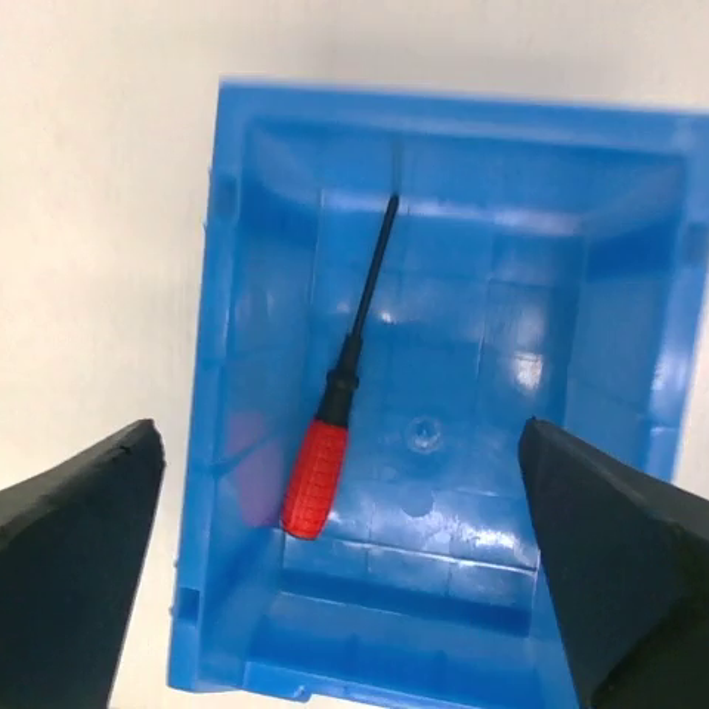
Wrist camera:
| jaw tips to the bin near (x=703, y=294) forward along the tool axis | 5 centimetres |
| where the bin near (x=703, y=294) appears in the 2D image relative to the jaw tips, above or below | above |
